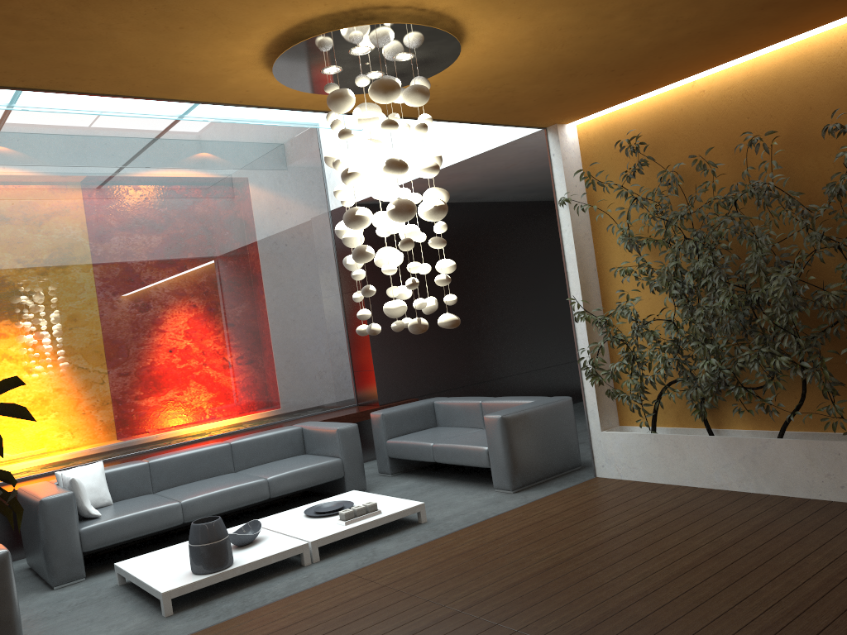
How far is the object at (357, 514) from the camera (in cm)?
541.2
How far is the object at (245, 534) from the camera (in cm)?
516.9
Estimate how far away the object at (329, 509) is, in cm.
577.0
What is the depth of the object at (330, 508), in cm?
577.0
